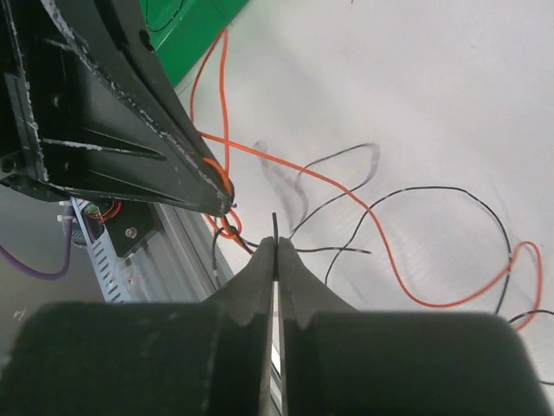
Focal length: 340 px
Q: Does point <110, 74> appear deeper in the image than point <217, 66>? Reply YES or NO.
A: NO
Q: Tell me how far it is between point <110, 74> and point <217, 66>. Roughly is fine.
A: 32 centimetres
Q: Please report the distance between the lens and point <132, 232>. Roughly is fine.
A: 40 centimetres
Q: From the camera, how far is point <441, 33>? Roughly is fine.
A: 31 centimetres
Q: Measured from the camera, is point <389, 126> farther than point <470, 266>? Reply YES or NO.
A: YES
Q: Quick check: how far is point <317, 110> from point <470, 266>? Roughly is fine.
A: 20 centimetres
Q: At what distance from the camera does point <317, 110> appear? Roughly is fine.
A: 35 centimetres
